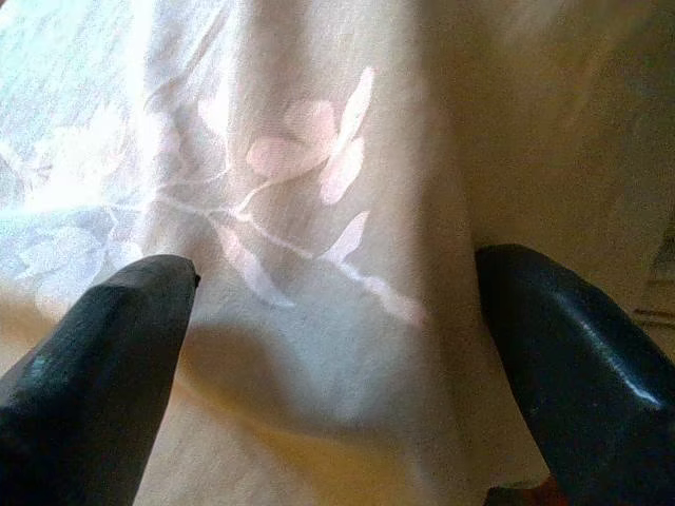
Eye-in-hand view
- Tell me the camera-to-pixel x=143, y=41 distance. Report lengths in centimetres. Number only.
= 16.1
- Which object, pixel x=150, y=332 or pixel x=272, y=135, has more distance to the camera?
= pixel x=272, y=135
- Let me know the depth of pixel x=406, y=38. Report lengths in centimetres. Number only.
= 9.9
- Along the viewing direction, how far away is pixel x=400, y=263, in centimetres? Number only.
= 8.7
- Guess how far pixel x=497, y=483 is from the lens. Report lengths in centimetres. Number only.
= 9.1
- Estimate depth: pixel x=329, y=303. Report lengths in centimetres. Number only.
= 9.5
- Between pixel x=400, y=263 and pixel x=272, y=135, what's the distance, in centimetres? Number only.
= 5.2
